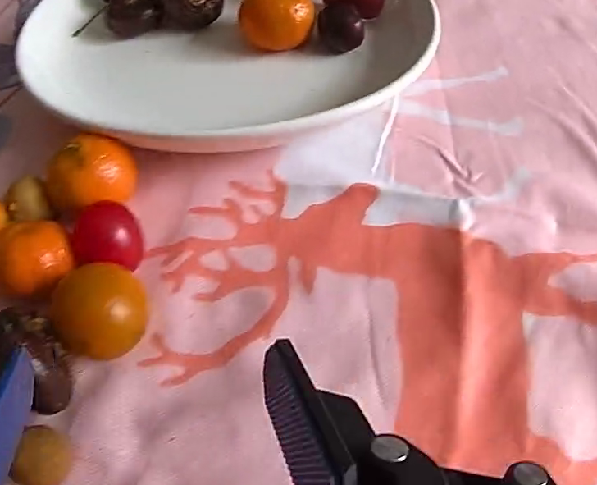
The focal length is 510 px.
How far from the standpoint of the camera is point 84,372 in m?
0.177

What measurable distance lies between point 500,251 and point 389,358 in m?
0.071

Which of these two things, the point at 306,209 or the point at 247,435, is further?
the point at 306,209

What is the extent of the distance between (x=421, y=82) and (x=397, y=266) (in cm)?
12.5

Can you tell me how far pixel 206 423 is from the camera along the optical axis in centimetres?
17.0

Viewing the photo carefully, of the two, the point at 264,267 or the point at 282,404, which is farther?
the point at 264,267

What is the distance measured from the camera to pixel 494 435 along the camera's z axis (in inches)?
6.57

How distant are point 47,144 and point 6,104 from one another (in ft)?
0.198

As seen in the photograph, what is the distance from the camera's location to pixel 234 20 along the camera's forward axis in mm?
307

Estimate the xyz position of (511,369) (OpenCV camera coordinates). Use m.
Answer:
(0.085, 0.048, 0.180)

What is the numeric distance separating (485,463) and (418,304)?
0.222 feet

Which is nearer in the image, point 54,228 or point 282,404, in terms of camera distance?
point 282,404

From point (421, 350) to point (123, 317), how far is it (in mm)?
111

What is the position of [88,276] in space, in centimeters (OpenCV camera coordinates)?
(-7.4, 1.3, 16.8)

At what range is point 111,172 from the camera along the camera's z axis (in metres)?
0.202

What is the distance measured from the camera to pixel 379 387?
0.584ft

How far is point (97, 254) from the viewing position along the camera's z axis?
185 millimetres

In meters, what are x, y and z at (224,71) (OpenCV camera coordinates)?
(-0.039, -0.097, 0.276)

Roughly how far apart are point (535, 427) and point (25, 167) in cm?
27.3

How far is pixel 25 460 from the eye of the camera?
138 millimetres

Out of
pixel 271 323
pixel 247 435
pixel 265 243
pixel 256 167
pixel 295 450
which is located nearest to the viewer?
pixel 295 450

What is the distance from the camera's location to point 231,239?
216 millimetres

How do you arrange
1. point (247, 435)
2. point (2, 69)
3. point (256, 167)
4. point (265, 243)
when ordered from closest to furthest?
point (247, 435) → point (265, 243) → point (256, 167) → point (2, 69)
